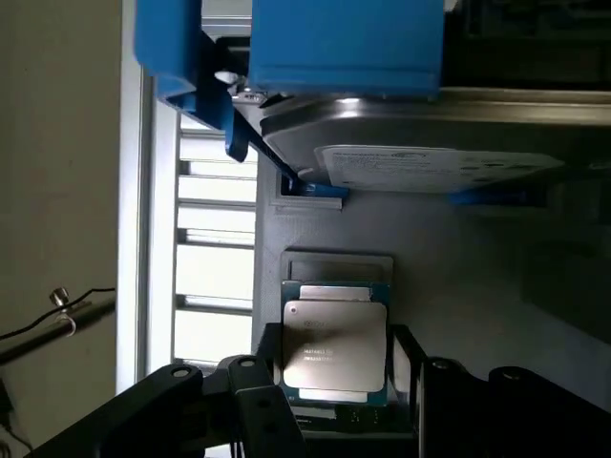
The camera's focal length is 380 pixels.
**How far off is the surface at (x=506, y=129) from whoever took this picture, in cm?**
6.1 centimetres

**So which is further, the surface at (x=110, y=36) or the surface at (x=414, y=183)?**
the surface at (x=110, y=36)

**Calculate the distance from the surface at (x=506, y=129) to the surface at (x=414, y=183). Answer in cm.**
9.4 centimetres

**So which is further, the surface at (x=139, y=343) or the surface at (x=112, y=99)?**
the surface at (x=112, y=99)

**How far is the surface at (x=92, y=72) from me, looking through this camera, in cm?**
109.2 centimetres

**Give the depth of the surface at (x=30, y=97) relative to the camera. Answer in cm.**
112.2 centimetres

